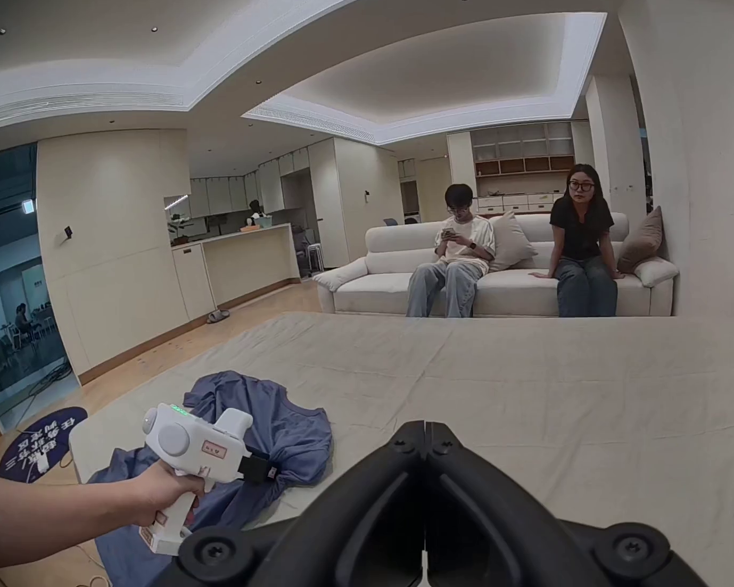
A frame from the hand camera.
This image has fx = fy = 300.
What's the depth to the point at <532, 468>? Roughly is fine. Don't use digits.
Answer: thirty-five centimetres
Camera distance of the point at <375, 401>? Roughly is fine. Don't use digits.
Answer: sixty-three centimetres
Find the distance between the point at <466, 121> and the camera. Roughly is fine. Don't use digits.
Answer: four hundred sixty-five centimetres
What's the depth of the point at <666, 276> in this frame? Roughly is fine. Don't use digits.
Answer: one hundred twelve centimetres
